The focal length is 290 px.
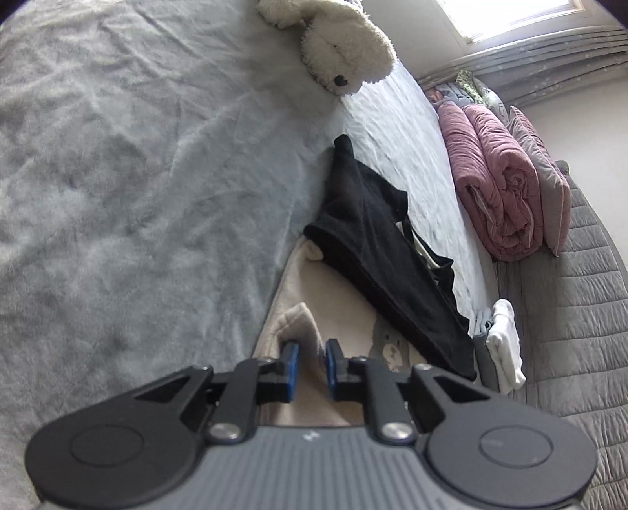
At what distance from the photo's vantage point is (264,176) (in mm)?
201

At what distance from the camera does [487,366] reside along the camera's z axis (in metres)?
0.551

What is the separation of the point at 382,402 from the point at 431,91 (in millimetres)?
2287

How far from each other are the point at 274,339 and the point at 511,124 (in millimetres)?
1480

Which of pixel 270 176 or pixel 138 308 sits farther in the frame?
pixel 270 176

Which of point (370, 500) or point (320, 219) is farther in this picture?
point (320, 219)

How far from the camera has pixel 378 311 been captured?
26.9 cm

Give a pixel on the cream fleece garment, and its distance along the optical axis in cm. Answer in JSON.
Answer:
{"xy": [333, 309], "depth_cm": 21.9}

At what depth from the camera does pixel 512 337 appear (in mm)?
568

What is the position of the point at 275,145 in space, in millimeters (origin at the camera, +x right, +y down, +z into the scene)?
(-28, -106, 221)

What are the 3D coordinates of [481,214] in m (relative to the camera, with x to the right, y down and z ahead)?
(0.611, -0.221, 0.903)

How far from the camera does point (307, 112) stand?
27.5cm

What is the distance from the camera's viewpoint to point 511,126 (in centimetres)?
99.3

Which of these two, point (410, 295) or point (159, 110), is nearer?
point (159, 110)

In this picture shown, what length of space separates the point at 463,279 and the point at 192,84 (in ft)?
1.998

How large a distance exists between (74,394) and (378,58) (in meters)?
0.434

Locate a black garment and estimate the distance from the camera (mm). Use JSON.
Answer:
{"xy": [377, 252], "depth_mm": 270}

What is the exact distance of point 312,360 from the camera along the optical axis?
0.553ft

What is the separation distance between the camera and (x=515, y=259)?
1.033 metres

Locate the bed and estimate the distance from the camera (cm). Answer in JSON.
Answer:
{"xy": [138, 175], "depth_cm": 12.8}
